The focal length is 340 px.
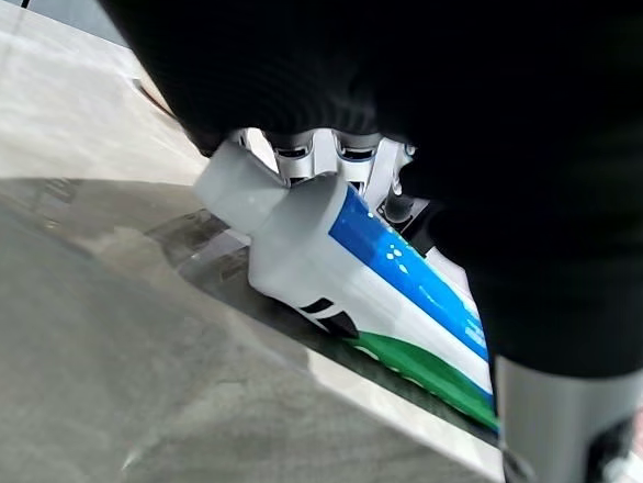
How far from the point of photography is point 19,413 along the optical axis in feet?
0.376

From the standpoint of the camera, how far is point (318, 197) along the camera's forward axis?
0.123m

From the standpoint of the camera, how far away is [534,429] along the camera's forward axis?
68 millimetres

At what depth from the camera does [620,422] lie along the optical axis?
6.0 cm

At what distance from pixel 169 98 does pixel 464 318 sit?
138mm

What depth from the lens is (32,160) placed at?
99 millimetres

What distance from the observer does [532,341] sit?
59mm

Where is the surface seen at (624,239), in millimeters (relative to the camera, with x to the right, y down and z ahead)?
(41, 0, 46)

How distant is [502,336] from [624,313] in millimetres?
20

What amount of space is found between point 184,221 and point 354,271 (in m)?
0.064

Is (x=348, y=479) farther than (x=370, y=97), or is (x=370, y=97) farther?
(x=348, y=479)

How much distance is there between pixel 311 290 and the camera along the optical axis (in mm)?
117

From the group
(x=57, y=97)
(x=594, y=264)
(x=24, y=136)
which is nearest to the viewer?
(x=594, y=264)

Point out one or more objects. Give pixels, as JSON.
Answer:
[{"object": "tube", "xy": [346, 268]}]

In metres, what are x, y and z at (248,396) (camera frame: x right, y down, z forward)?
(-0.025, 0.053, 0.116)

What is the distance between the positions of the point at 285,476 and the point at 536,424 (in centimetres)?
10.2

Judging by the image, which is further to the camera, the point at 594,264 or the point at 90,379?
the point at 90,379

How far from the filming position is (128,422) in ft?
0.387
